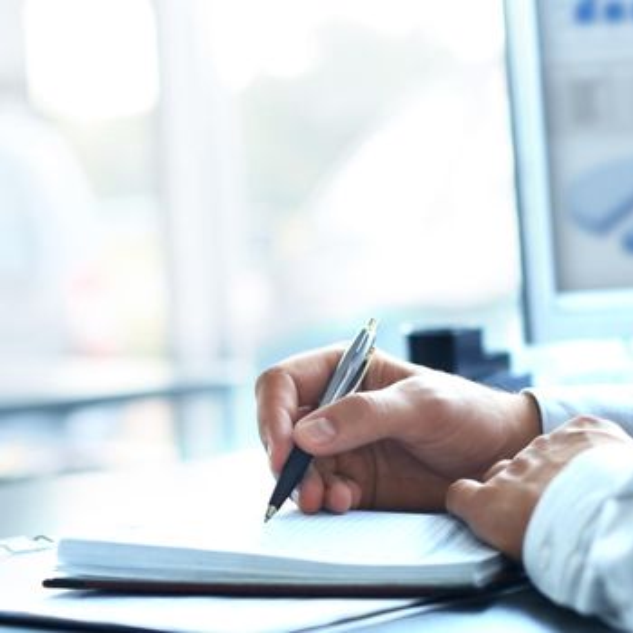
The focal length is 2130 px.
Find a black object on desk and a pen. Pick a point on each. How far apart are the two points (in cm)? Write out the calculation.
Black object on desk: pixel (463, 357), depth ≈ 151.9 cm
Pen: pixel (331, 393), depth ≈ 113.5 cm
Offset in the image plane ≈ 7.4 cm
Depth offset = 151.9 − 113.5 = 38.4 cm
Distance = √(offset in the image plane² + depth offset²) = √(7.4² + 38.4²) = 39.1 cm
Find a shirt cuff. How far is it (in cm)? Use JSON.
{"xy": [576, 527], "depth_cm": 91.5}
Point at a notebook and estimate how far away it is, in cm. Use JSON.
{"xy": [283, 557], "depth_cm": 95.3}
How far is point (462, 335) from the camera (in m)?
1.52
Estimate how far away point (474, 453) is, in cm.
114.2
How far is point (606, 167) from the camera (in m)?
1.56
